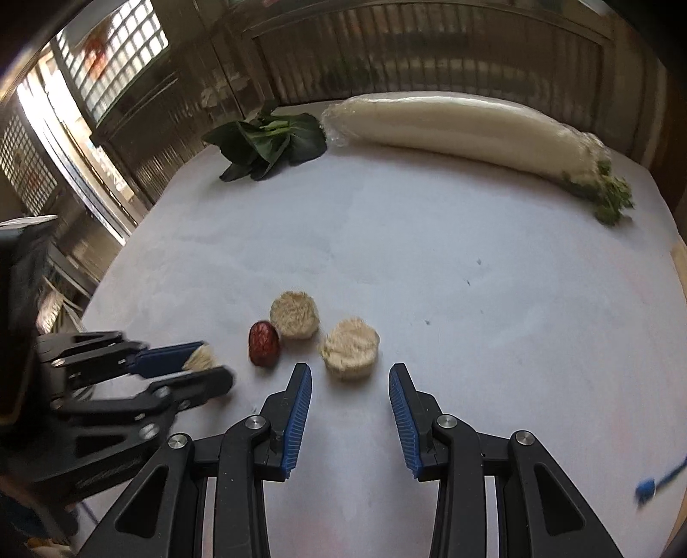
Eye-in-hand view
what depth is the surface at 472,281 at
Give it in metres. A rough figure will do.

about 0.15 metres

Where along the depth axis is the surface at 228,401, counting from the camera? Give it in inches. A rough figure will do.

about 6 inches

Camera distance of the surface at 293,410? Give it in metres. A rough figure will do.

about 0.09 metres

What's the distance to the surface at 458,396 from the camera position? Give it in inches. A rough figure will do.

about 5 inches

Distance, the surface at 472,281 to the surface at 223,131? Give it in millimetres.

about 337 millimetres

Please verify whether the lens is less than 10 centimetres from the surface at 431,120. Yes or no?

no

